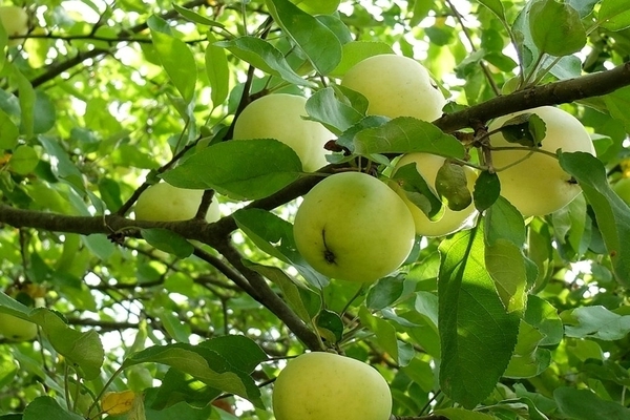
What's the range from the camera to the green apple near [354, 228] in m? Answer: 0.655
Estimate the distance from the camera to the green leaf near [471, 322]. Use m. Answer: 0.689
distance camera point [342, 134]
Use m. Answer: 0.645
How far apart are the green apple near [354, 228] and the green leaf near [471, 322] in real space, point to point in m? Answer: 0.093
Estimate how far from the lens point [177, 234] is. Use m. Answer: 0.868
Less than 0.3 metres between the lens and point [216, 170]? (yes/no) Answer: no
Please determine how far apart point [601, 200] and point [216, 170] are. Use m. Answer: 0.209
